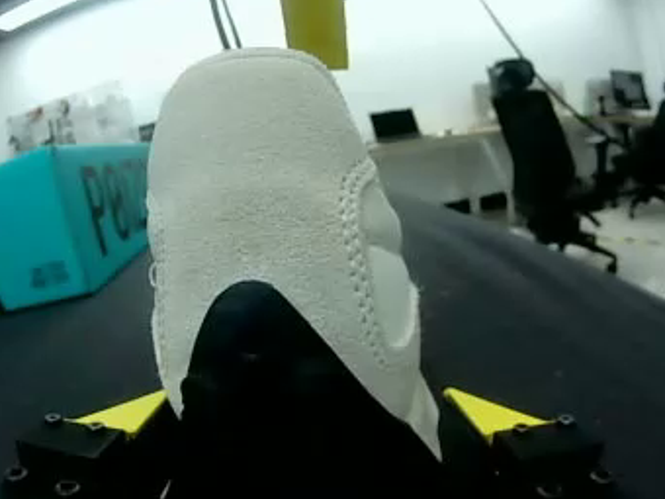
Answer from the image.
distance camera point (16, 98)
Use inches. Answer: 105.6
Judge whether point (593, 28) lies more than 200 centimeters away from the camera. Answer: Yes.
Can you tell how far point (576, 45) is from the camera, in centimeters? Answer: 323.5
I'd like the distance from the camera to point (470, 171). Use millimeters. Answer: 3316
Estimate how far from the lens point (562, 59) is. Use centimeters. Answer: 325.0
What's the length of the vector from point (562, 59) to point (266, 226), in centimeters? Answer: 429.6
